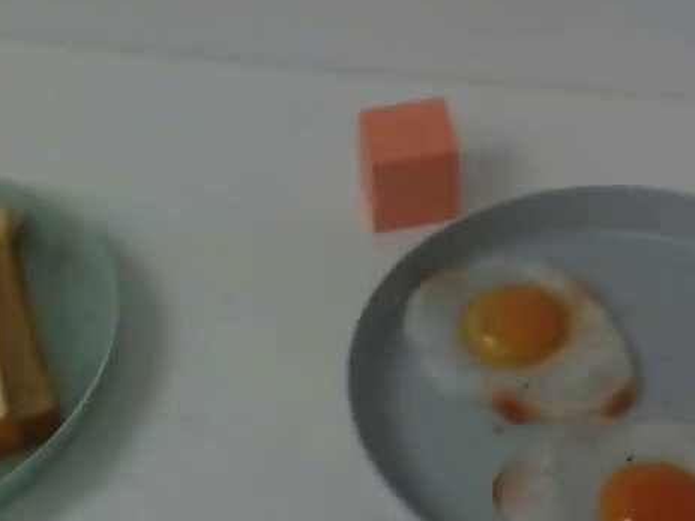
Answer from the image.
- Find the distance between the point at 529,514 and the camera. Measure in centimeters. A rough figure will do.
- 45 centimeters
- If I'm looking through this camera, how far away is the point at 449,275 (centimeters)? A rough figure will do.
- 52 centimeters
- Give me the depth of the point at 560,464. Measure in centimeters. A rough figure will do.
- 46 centimeters
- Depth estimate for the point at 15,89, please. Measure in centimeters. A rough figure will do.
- 65 centimeters
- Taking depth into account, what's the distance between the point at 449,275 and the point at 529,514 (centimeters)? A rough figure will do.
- 11 centimeters
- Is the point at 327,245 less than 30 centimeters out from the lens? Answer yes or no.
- No
